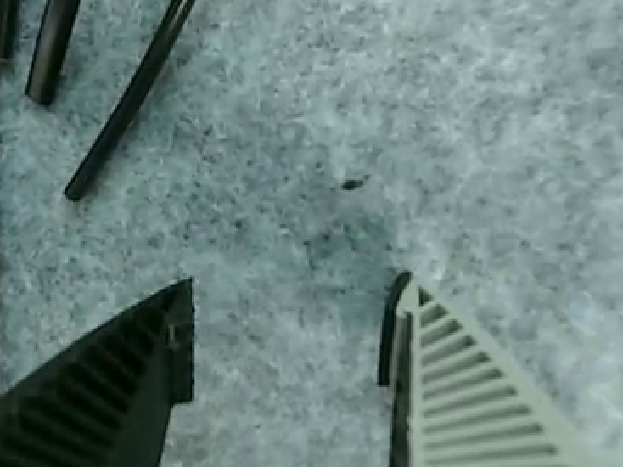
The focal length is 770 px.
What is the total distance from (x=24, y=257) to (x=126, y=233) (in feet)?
0.064

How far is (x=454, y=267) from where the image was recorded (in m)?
0.127

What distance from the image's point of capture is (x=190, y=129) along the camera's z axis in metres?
0.127

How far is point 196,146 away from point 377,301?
39 millimetres

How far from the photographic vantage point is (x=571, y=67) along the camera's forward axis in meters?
0.121

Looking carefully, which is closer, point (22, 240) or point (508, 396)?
point (508, 396)

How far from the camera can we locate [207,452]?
137 millimetres

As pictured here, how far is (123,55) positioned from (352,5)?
0.039 m

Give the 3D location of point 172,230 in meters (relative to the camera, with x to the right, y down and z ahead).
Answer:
(-0.024, 0.000, 0.130)

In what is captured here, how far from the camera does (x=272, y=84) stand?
0.414 ft

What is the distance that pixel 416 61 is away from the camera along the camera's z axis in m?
0.124

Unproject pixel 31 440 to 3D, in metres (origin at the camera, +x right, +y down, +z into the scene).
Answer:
(-0.033, 0.025, 0.091)

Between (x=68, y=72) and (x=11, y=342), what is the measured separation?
0.163 ft

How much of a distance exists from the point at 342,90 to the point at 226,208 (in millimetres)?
27

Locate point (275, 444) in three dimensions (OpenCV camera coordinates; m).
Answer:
(-0.006, 0.036, 0.136)

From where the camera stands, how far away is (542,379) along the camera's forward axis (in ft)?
0.427

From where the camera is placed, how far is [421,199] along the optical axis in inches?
4.97

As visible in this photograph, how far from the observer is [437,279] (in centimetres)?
12.8

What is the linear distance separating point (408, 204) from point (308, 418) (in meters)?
0.040

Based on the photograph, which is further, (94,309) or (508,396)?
(94,309)

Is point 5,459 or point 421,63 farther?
point 421,63
